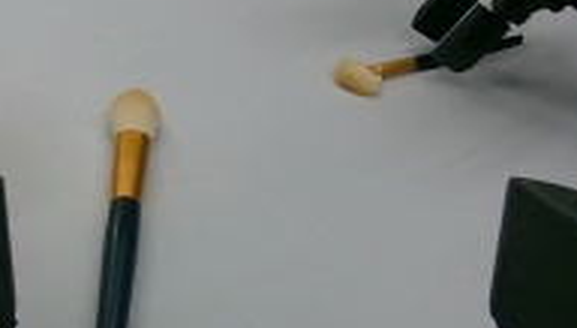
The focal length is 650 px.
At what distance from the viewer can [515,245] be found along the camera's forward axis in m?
0.10

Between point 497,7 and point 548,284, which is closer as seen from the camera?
point 548,284

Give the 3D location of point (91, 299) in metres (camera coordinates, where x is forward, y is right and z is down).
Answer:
(0.222, -0.069, 0.048)

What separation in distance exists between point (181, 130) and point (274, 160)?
0.156ft

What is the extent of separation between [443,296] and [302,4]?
0.26 m

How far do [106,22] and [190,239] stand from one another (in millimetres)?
192

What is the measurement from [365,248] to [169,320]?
90 millimetres

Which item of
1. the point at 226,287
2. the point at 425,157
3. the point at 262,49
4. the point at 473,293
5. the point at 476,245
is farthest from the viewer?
the point at 262,49

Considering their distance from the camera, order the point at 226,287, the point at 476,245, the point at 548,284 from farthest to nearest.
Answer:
the point at 476,245
the point at 226,287
the point at 548,284

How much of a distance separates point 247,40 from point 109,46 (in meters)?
0.09

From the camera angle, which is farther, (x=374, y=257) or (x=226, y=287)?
(x=374, y=257)

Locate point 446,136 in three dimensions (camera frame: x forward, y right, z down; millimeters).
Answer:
(355, 81, -14)

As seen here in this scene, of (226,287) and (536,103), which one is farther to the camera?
(536,103)

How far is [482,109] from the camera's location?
0.38m

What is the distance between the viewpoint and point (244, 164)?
0.30 meters

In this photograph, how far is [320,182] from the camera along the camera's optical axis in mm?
302

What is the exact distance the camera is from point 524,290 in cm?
9.8

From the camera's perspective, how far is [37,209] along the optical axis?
251 mm

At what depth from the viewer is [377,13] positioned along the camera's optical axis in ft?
1.55

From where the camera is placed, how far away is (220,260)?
0.25 metres

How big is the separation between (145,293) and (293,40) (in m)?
0.23

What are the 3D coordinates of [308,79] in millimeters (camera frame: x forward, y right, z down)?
(377, 10, -48)

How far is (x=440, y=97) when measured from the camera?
38.9 cm
